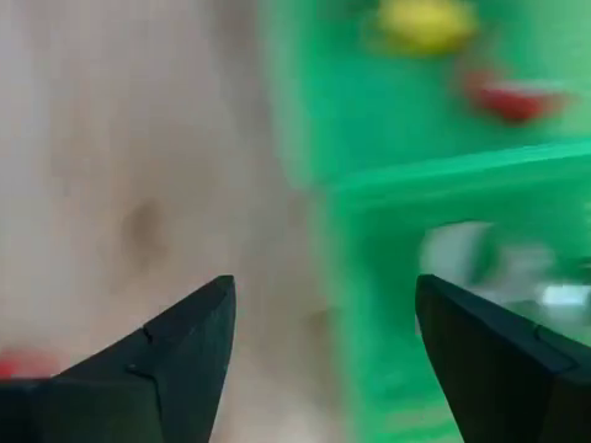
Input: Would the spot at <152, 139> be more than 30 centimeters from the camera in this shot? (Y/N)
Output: N
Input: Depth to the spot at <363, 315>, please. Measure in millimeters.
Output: The camera is 197 millimeters from the spot at <363, 315>.
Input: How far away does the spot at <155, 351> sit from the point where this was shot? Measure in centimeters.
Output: It's roughly 6.5 centimeters from the lens.
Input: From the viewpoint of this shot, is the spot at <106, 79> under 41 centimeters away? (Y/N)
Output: Y
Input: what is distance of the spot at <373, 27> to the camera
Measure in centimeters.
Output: The camera is 21.5 centimeters from the spot at <373, 27>.
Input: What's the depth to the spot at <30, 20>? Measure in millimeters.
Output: Maybe 225 millimeters.
